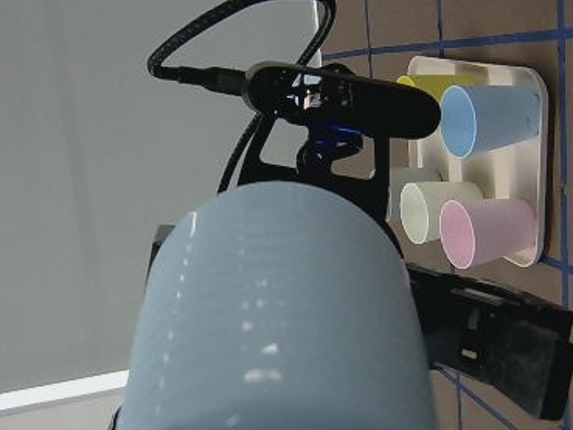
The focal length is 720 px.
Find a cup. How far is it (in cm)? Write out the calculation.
Location: (483, 117)
Edges: (490, 86), (490, 148)
Size in pixels = 148 - 86 = 62 px
True size ~ 6.3 cm
Distance from the camera = focal length * true size / size in pixels = 720 * 6.3 / 62 = 73.2 cm
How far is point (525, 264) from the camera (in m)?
0.802
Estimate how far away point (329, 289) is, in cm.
13.0
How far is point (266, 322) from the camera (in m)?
0.123
